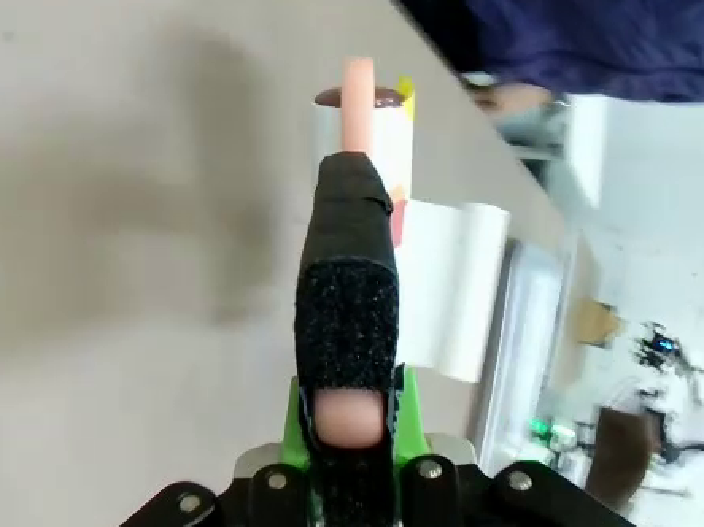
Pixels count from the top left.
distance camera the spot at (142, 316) Roughly 234 mm.
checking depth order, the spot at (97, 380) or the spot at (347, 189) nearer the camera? Going with the spot at (347, 189).
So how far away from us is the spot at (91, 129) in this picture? It's roughly 199 mm from the lens.
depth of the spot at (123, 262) Close to 221 mm.
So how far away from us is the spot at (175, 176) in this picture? The camera is 240 mm from the spot at (175, 176).
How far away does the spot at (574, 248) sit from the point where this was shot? 2123 mm.
